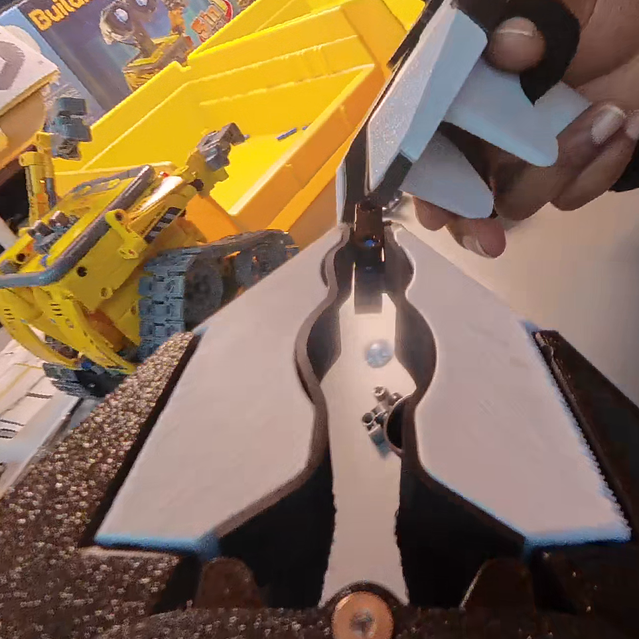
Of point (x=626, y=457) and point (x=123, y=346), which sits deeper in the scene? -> Between point (x=626, y=457) and point (x=123, y=346), the one lying at greater depth is point (x=123, y=346).
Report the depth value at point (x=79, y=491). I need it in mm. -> The distance between the camera and point (x=79, y=491) comes out to 74 mm.
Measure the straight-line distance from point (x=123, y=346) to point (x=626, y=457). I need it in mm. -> Going straight from point (x=123, y=346) to point (x=626, y=457) covers 306 mm.
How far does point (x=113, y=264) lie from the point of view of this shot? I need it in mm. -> Looking through the camera, point (x=113, y=264) is about 301 mm away.
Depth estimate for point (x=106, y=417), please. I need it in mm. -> Along the camera's viewing axis, point (x=106, y=417) is 84 mm out.
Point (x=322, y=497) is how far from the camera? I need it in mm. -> The camera is separated from point (x=322, y=497) by 73 mm.
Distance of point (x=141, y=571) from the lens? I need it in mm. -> The distance from the camera to point (x=141, y=571) is 65 mm.
